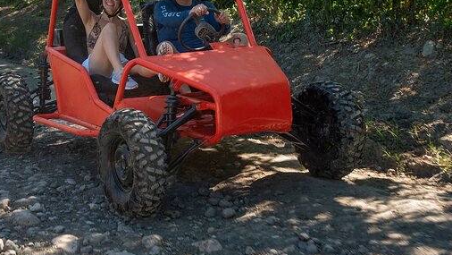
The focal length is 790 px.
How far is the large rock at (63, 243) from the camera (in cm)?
475.0
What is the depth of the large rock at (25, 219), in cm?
513.3
